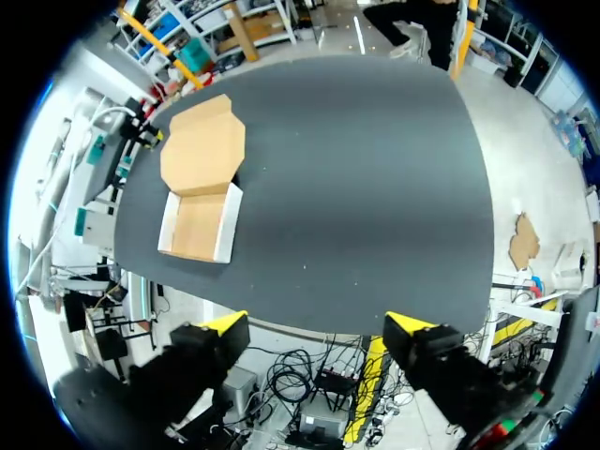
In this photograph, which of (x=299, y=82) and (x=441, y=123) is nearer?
(x=441, y=123)

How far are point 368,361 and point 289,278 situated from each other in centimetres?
88.0

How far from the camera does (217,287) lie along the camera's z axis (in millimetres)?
347

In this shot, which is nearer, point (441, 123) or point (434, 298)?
point (434, 298)

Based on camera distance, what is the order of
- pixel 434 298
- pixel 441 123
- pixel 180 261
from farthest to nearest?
pixel 180 261 → pixel 441 123 → pixel 434 298

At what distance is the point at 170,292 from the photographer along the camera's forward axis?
4.292ft

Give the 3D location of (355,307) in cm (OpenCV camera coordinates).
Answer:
(6.6, 10.4, 29.2)

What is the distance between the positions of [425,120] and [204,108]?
1.486 feet

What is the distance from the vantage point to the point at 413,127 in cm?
31.1

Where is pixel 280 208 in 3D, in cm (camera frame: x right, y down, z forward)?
(-5.8, -5.6, 34.0)

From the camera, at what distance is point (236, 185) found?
37.0 cm

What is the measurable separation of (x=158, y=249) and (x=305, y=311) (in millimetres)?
360

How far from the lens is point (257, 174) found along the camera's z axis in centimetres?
36.3

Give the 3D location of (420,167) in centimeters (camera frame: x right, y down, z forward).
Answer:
(19.2, -13.2, 29.9)

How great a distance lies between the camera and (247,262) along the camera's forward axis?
339 mm

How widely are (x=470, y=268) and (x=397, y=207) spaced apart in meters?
0.17

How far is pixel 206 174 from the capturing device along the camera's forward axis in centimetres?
32.7

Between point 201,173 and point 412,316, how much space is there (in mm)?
465

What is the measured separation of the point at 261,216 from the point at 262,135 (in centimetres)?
19.0

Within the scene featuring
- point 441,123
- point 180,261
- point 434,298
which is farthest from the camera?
point 180,261

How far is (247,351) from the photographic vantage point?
98.6 cm

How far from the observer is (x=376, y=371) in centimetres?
88.1

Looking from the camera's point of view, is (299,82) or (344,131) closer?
(344,131)
